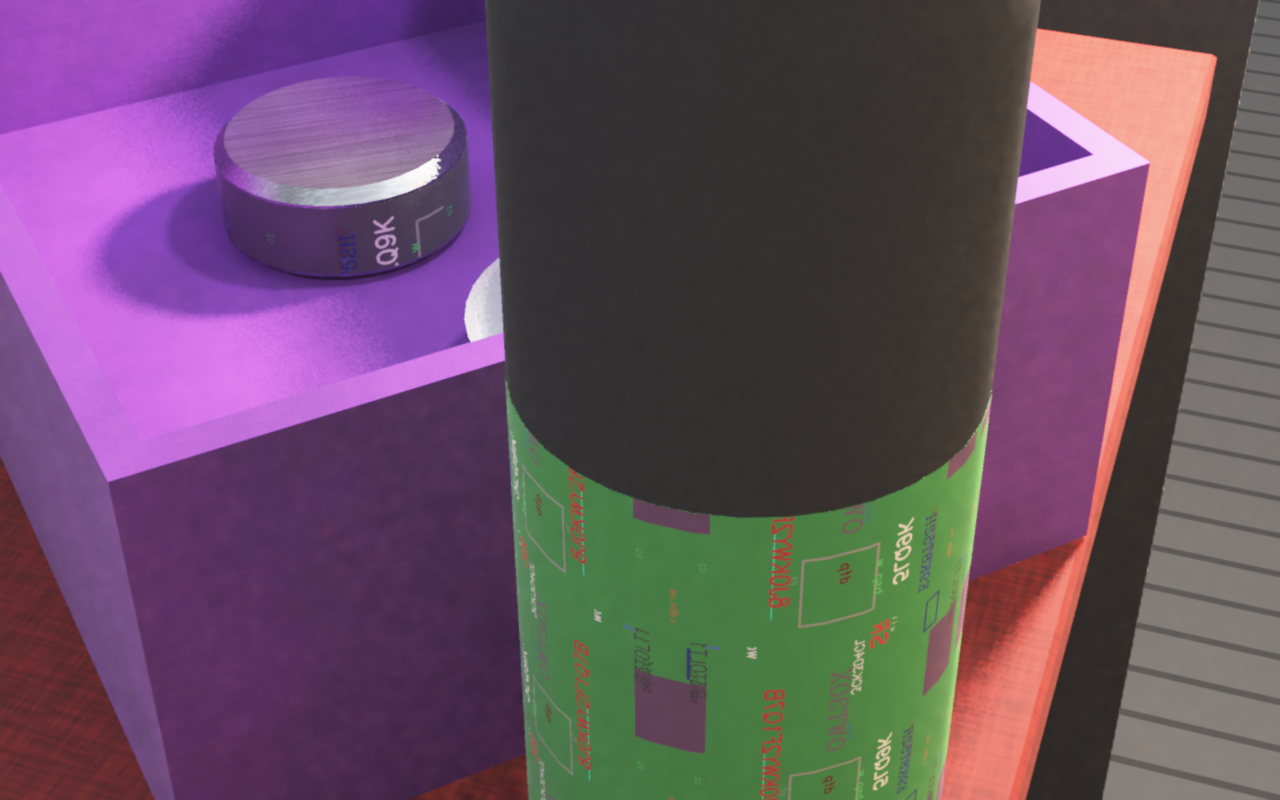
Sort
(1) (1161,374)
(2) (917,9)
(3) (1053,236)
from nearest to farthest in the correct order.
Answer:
1. (2) (917,9)
2. (3) (1053,236)
3. (1) (1161,374)

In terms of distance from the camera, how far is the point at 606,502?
0.336 meters

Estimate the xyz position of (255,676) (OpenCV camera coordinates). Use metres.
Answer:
(-0.084, 0.061, 0.438)

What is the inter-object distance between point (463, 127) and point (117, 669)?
10.45 inches

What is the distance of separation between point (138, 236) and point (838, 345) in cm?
42.9

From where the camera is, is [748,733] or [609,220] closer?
[609,220]

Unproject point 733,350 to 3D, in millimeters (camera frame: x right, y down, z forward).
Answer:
(14, -8, 308)

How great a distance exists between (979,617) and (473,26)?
0.382m

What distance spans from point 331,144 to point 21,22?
0.144 meters

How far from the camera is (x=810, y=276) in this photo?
30.0 cm

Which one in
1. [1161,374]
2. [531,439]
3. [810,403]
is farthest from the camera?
[1161,374]

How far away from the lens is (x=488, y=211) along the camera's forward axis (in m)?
0.696

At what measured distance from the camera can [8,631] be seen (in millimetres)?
532

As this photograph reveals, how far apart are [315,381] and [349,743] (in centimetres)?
17.8

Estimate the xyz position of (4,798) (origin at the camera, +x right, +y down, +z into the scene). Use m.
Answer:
(-0.154, 0.097, 0.485)

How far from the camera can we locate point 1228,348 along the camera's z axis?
6.733 feet

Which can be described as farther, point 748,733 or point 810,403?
point 748,733

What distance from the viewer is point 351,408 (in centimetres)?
41.1

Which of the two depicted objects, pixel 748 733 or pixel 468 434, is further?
pixel 468 434

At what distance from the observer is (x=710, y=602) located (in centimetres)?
34.0

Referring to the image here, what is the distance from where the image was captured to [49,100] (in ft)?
2.440

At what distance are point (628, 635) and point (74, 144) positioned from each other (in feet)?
1.496

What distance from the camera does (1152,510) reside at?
3.432 feet
